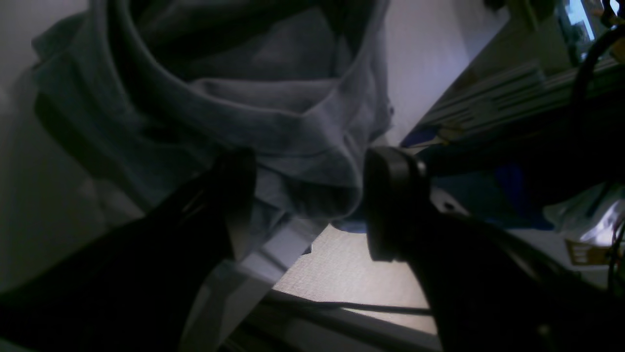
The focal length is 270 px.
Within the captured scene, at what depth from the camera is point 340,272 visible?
1187 millimetres

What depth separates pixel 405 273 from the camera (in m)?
1.445

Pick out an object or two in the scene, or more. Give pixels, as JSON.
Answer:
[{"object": "grey cloth", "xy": [273, 127]}]

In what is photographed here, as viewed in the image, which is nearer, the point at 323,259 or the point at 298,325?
the point at 298,325

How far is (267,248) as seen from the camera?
19.2cm

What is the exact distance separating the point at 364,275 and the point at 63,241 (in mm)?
1259

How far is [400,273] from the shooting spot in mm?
1418

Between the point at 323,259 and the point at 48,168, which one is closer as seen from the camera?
the point at 48,168

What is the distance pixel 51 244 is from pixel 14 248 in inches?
0.52

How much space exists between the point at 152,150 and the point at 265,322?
162mm

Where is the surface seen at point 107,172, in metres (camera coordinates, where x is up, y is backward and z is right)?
(0.003, -0.143, -0.114)

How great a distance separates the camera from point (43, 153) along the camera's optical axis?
0.132 metres

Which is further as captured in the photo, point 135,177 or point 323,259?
point 323,259

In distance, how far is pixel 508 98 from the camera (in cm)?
84.4

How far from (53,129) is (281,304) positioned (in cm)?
19.7

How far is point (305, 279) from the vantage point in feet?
3.523

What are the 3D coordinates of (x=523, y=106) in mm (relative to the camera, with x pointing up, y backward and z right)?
(224, -818, 640)

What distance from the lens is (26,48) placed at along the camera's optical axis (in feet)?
0.429
